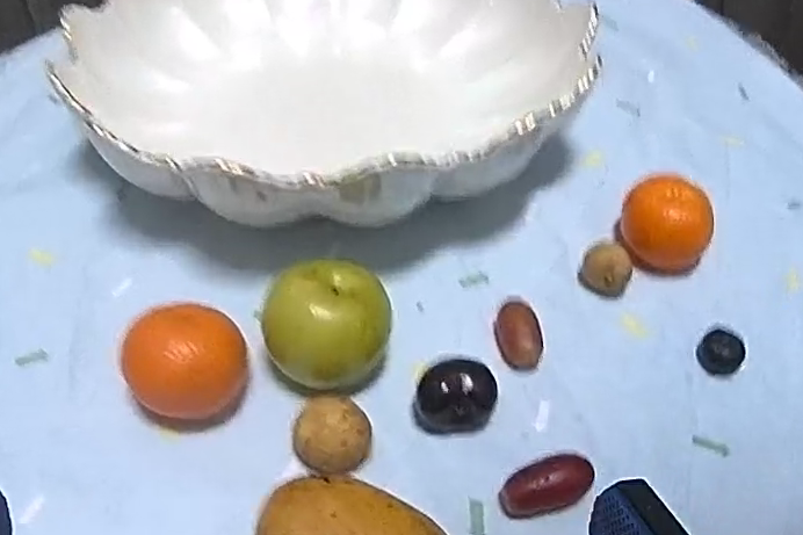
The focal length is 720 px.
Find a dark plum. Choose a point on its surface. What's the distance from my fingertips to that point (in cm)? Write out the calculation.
Where the fingertips would meet: pixel (298, 467), depth ≈ 13.1 cm
Dark plum: pixel (455, 396), depth ≈ 23.9 cm
Ahead = object depth - fingertip depth = 23.9 - 13.1 = 10.8 cm
Right of the fingertips ≈ 5.3 cm
Down from the fingertips ≈ 0.5 cm
Total distance = √(ahead² + right² + down²) = √(10.8² + 5.3² + 0.5²) = 12.0 cm
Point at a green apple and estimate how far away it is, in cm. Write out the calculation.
Pixel: (327, 324)
Edge pixels: (261, 326), (391, 326)
Size in the image = 391 - 261 = 130 px
Real size ≈ 4.6 cm
Distance = focal length × real size / size in the image = 720 × 4.6 / 130 = 25.5 cm
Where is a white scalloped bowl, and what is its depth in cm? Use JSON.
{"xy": [325, 74], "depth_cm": 41.5}
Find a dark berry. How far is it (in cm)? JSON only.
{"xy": [720, 353], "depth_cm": 25.1}
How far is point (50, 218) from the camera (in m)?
0.344
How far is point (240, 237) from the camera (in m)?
0.329
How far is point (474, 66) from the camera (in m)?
0.400
